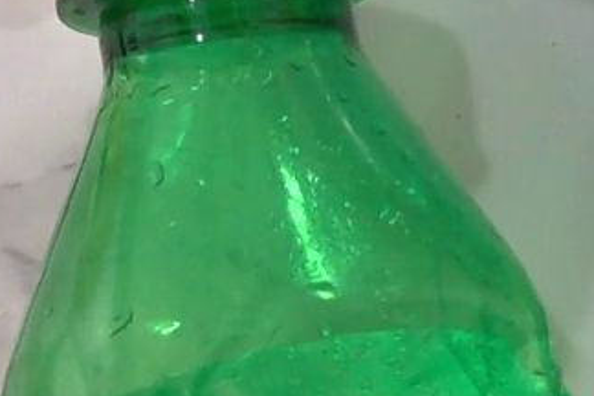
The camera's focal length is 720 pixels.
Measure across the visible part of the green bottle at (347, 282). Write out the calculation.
Real size ≈ 4.7 cm
Edges: (39, 282), (528, 282)
Apparent size = 528 - 39 = 489 px
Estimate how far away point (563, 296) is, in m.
0.117
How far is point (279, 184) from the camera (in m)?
0.063
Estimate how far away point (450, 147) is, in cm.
11.5
